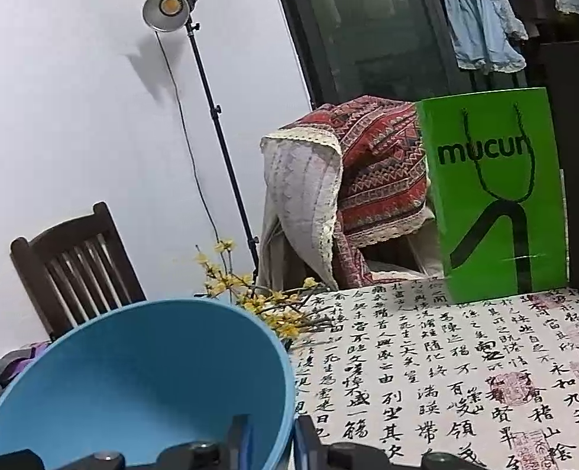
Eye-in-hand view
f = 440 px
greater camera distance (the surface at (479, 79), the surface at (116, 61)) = The surface at (479, 79).
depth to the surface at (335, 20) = 1.92m.
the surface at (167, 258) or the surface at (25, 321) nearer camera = The surface at (25, 321).
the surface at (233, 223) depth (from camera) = 1.91m.
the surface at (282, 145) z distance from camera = 1.21m.
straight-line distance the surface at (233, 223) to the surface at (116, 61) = 0.86m.
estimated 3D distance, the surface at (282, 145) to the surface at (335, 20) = 1.08m.
